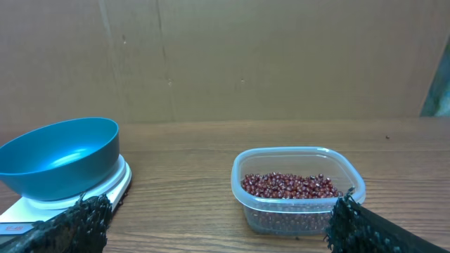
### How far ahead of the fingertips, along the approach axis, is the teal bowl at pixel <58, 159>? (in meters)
0.265

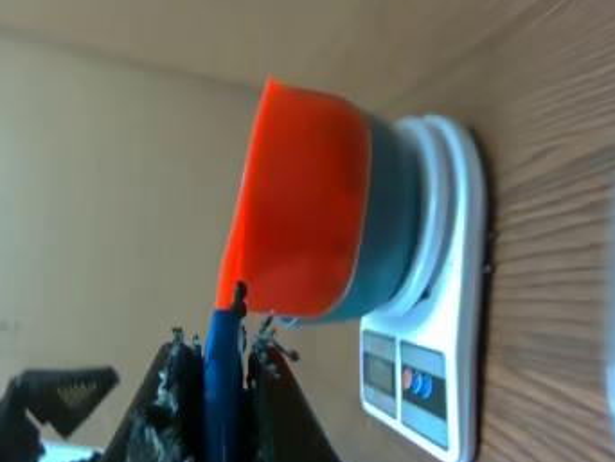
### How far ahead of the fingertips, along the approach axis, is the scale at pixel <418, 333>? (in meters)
0.231

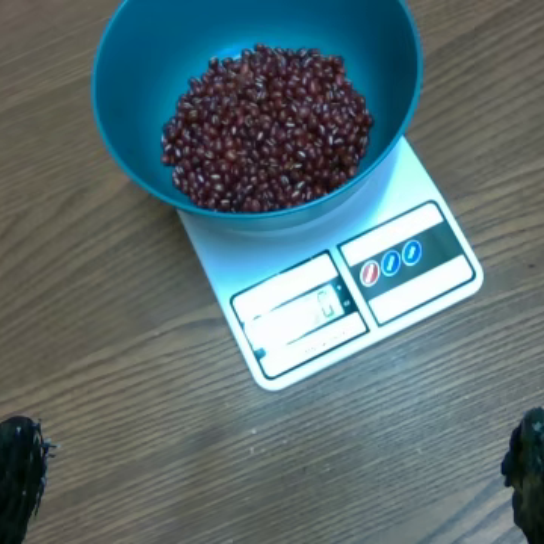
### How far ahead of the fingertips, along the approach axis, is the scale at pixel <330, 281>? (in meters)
0.194

